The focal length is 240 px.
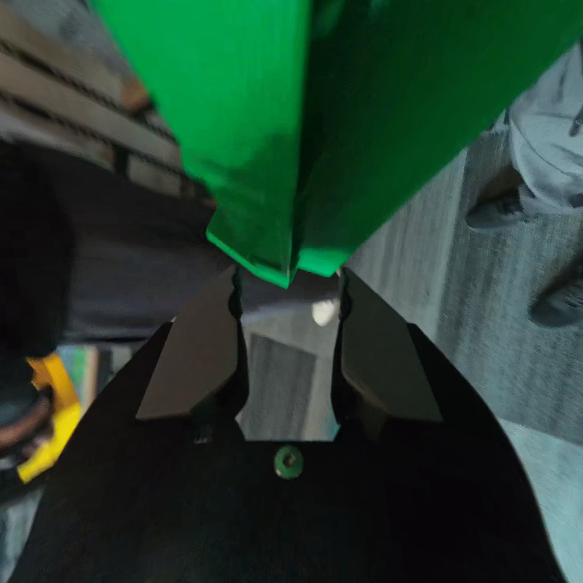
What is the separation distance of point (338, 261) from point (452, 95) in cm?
8.9

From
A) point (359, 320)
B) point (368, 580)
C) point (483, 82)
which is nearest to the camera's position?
point (368, 580)

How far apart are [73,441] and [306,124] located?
0.369 ft

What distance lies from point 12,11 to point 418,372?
4.280 ft

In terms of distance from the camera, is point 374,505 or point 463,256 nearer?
point 374,505

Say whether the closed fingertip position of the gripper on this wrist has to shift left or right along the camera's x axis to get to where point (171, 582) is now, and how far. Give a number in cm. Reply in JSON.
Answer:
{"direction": "left", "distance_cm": 1.8}

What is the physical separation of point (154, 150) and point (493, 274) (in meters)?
1.436

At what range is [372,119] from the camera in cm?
7.9

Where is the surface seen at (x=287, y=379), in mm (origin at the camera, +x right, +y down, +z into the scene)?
(-20, 463, 1283)

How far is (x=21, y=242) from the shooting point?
293 mm

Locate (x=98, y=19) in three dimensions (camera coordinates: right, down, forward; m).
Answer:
(-0.544, -0.767, 0.691)

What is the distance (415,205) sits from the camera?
939 mm

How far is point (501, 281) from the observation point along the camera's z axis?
0.786 meters

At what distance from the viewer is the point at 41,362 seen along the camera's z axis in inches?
27.39

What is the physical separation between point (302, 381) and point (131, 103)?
138.8 centimetres

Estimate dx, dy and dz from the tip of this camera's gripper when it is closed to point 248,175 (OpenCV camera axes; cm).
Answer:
(-1.7, -3.2, -5.2)

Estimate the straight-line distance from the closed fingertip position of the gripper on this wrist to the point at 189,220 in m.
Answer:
0.402

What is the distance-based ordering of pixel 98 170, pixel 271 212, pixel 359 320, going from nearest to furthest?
1. pixel 359 320
2. pixel 271 212
3. pixel 98 170

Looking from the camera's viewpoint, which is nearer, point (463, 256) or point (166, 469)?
point (166, 469)

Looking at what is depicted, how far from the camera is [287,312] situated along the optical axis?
4.239 feet

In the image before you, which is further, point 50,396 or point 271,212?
point 50,396

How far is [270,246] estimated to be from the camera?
5.63 inches

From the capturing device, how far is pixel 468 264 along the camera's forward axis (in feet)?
2.746

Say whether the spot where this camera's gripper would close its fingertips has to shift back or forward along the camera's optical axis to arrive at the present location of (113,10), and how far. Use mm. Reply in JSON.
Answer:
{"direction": "back", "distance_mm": 93}

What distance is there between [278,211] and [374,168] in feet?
0.145

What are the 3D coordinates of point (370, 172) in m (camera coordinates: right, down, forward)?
(0.030, -0.045, 0.092)

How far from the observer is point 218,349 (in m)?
0.080
